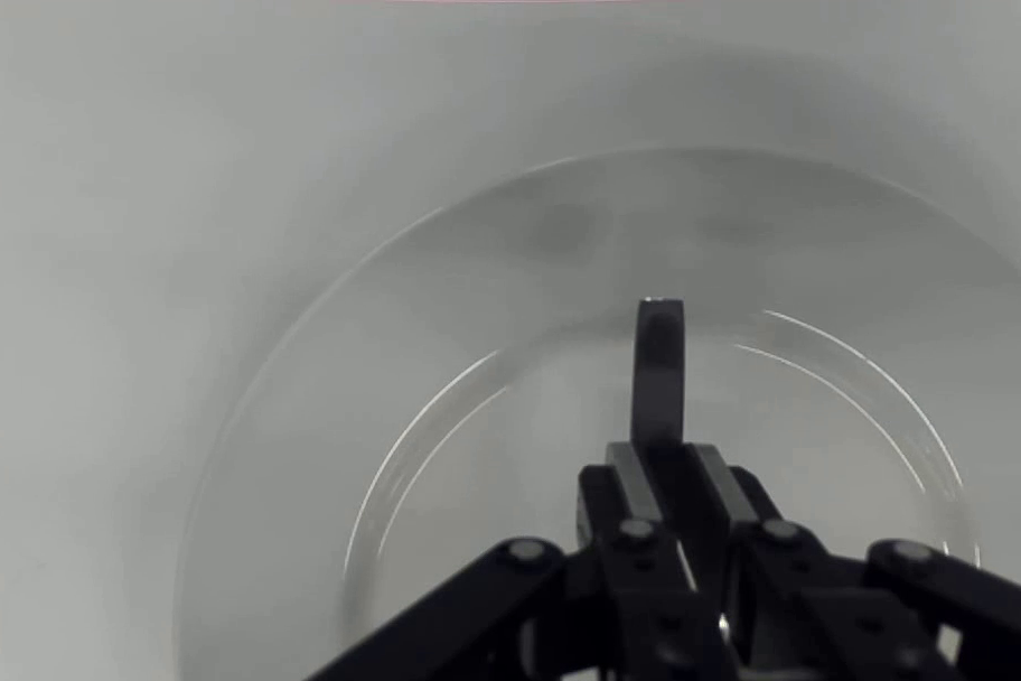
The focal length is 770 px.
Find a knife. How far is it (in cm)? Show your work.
Pixel: (658, 375)
Edges: (656, 447), (662, 297)
Size in the image = sqrt((662 - 656)^2 + (447 - 297)^2) = 150 px
Actual size ≈ 3.4 cm
Distance from the camera = focal length * actual size / size in the image = 770 * 3.4 / 150 = 17.5 cm
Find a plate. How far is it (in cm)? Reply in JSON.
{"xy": [278, 472], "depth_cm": 19.4}
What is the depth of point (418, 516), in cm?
21.1
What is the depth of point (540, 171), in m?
0.18
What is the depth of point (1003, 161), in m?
0.21
